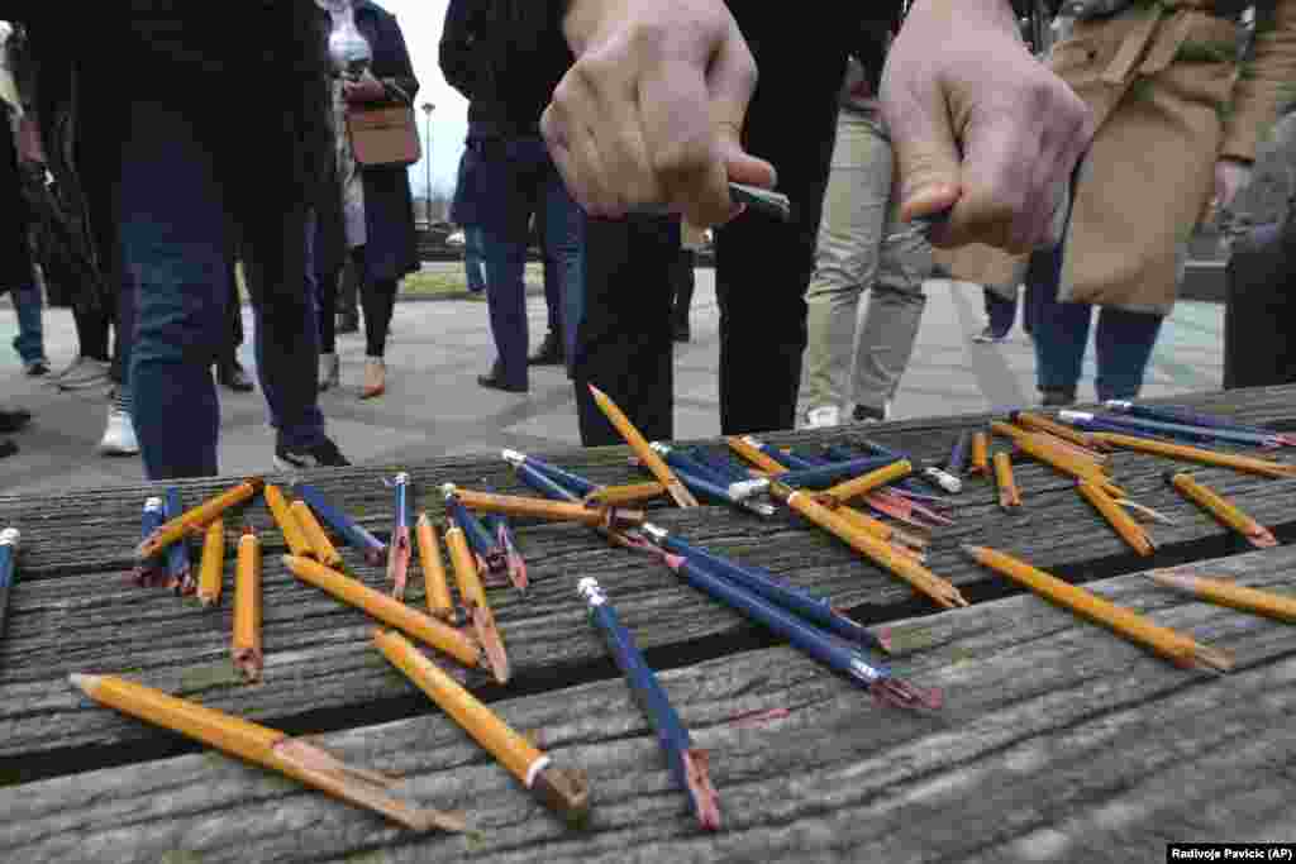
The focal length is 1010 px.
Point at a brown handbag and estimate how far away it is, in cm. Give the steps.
Position in the image: (384, 135)
Opposite edges: (346, 122), (422, 147)
Apparent size = √((422 − 346)² + (147 − 122)²) = 80 px
True size ≈ 27.0 cm
Depth = focal length × true size / apparent size = 1010 × 27.0 / 80 = 340.9 cm
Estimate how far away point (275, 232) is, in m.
1.970
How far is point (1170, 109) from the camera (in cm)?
206.5
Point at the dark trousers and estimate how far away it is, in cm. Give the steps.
Position in the image: (742, 254)
Opposite edges: (616, 440), (843, 5)
Apparent size = √((843 − 616)² + (440 − 5)²) = 491 px
True size ≈ 80.2 cm
Depth = focal length × true size / apparent size = 1010 × 80.2 / 491 = 165.0 cm
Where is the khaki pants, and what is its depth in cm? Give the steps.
Position in the image: (858, 272)
Opposite edges: (858, 401), (868, 117)
Apparent size = √((868 − 858)² + (401 − 117)²) = 284 px
True size ≈ 75.6 cm
Depth = focal length × true size / apparent size = 1010 × 75.6 / 284 = 268.9 cm
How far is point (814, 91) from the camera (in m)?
1.647
